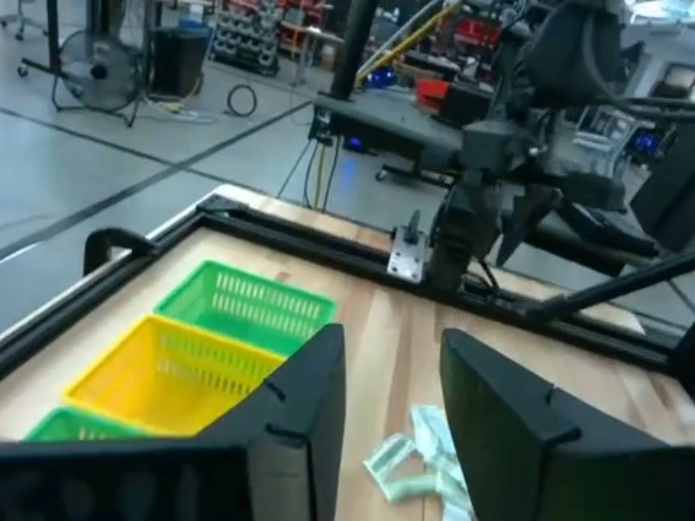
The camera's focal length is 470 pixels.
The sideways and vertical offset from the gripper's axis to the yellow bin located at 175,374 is 6.9 inches left and 7.2 inches down.
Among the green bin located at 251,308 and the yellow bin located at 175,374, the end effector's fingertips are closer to the yellow bin.
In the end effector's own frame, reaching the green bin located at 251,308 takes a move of 5.0 inches left, 6.6 inches down and 14.7 inches forward.
